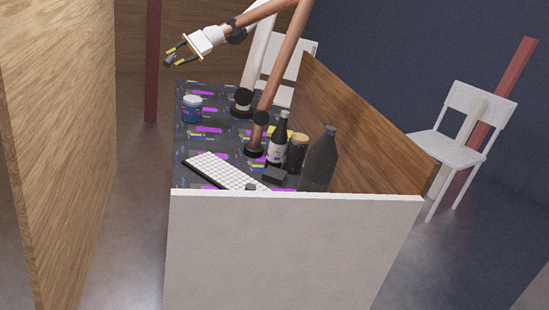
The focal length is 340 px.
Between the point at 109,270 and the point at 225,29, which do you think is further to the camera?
the point at 109,270

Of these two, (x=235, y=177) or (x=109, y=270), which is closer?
(x=235, y=177)

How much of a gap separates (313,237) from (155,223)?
50.15 inches

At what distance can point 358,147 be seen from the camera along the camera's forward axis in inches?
54.24

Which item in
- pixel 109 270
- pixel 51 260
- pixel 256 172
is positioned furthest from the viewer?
pixel 109 270

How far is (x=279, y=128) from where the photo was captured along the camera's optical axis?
1207 millimetres

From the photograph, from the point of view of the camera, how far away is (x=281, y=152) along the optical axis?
48.95 inches

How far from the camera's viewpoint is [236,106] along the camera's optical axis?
5.399 ft

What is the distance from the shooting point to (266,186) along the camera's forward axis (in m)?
1.16

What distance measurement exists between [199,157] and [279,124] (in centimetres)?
30.9

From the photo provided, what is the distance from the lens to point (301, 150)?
1.23 m

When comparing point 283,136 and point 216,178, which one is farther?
point 283,136

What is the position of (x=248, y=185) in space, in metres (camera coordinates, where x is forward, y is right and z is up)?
(0.927, -0.069, -0.081)

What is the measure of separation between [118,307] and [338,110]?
1.23 m

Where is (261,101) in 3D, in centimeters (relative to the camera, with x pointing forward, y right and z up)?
(124.4, -4.6, 19.3)

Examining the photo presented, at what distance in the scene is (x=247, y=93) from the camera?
158.2 cm

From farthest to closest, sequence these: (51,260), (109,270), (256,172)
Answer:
(109,270) > (256,172) > (51,260)

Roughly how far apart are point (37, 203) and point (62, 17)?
1.636ft

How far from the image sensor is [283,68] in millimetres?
1185

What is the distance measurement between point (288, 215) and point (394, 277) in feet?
4.49

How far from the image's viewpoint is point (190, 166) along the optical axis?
46.16 inches

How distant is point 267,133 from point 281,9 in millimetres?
534

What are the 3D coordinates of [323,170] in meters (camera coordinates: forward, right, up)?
(0.949, 0.135, -0.042)
